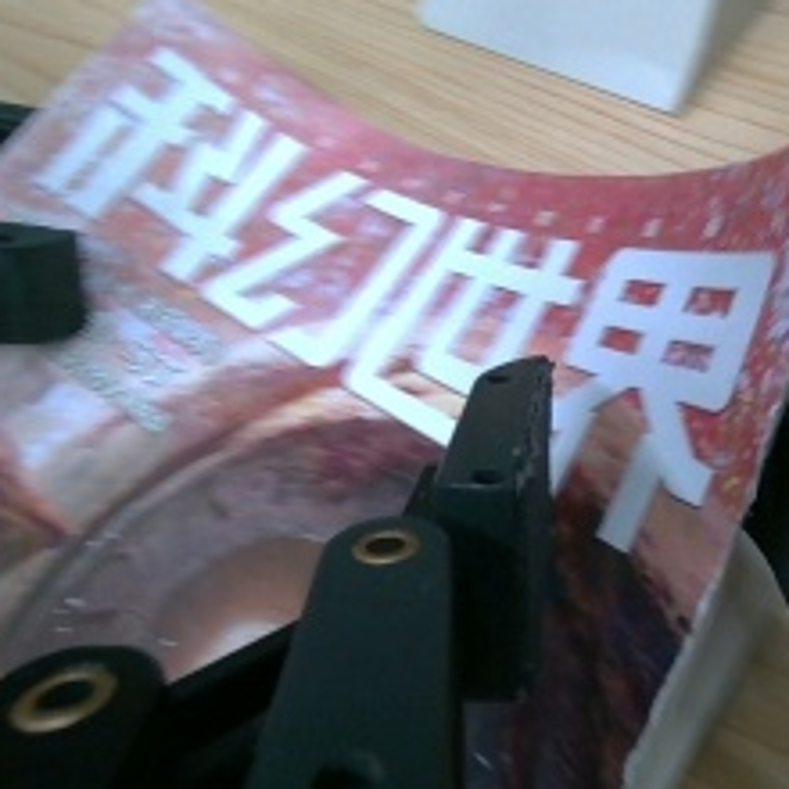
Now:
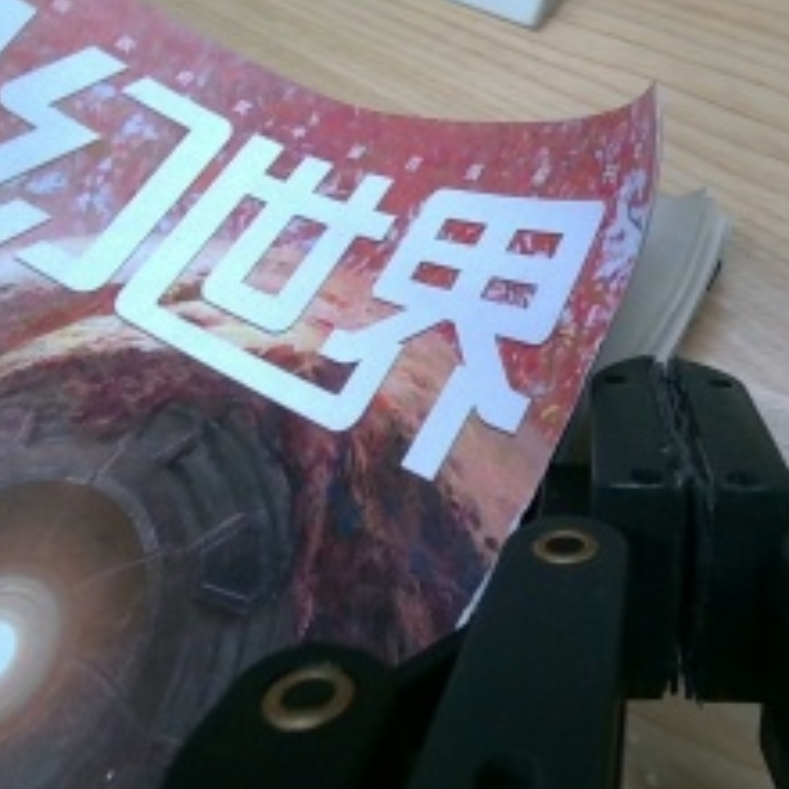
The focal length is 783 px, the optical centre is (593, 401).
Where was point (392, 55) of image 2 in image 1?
[545, 141]
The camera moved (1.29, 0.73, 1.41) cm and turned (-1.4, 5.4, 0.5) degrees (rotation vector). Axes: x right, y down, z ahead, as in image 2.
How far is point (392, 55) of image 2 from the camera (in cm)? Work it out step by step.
Match in image 1: (545, 141)
Lens distortion: small
Corrected for the turn = (545, 141) rotated by (1.4, -5.4, -0.5) degrees = (467, 117)
Parallax in x = 467 - 392 = 75 px
Pixels from centre = 467 - 593 = -126 px
Depth = (focal length · move right - pixels from centre · move ahead) / parallax = (783 · 1.29 - (-126) · 1.41) / 75 = (1010.07 - (-177.66)) / 75 = 1187.73 / 75 = 15.8 cm
